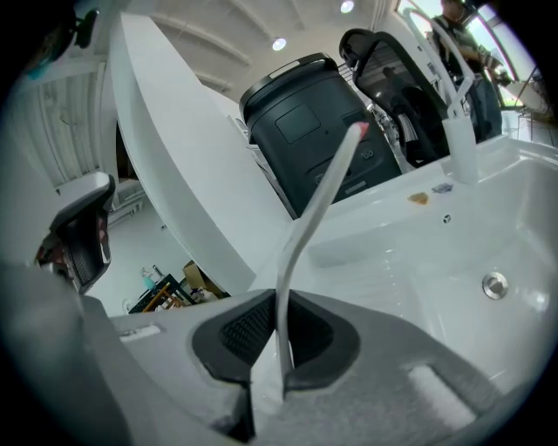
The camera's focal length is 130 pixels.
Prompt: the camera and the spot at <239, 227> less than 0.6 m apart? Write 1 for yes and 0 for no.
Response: 1

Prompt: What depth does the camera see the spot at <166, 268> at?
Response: Roughly 2.466 m

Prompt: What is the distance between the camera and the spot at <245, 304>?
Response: Roughly 0.077 m

